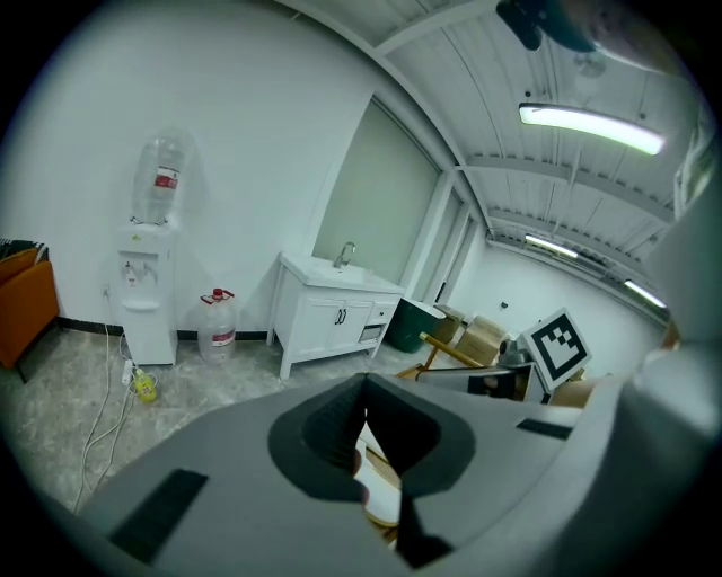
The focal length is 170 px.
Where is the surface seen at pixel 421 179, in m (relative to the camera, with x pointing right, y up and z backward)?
(0.803, 1.450, -1.942)

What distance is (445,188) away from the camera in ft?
6.903

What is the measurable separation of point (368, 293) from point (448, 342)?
2156 millimetres

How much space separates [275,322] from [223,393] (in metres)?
0.642

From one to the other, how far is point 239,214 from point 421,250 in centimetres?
215.0

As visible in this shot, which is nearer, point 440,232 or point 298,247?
point 298,247

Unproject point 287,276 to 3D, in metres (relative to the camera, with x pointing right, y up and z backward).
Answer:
(-0.514, 0.089, -1.135)

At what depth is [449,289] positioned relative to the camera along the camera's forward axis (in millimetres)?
3384

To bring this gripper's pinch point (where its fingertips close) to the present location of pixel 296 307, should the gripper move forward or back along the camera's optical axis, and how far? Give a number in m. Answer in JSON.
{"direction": "forward", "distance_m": 0.834}

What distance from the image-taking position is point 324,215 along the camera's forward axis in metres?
1.381

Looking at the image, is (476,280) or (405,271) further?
(476,280)

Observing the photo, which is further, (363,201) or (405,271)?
(405,271)

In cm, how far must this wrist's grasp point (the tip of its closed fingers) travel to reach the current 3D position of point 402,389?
3.0

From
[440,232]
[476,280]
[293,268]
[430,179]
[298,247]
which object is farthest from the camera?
[476,280]

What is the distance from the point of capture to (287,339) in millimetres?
1032

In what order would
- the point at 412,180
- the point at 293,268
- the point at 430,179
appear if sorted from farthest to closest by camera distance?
the point at 430,179
the point at 412,180
the point at 293,268

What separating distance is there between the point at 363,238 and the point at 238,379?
1.640 m

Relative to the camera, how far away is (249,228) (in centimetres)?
101.5

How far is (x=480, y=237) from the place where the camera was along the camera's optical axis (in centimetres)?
337.8

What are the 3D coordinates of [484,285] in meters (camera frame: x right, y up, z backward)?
(3.187, 0.095, -3.801)

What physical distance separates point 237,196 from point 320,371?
1.426 m

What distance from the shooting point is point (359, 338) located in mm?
1414

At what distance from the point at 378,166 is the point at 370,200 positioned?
36.8cm

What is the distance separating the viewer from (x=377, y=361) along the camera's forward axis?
1.681m

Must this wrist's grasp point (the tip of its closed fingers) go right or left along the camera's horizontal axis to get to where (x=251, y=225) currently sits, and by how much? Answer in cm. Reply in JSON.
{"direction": "left", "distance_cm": 76.1}

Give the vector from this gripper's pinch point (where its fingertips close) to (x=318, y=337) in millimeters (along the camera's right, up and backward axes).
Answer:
(-295, -280, -1020)

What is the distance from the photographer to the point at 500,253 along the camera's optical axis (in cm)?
359.9
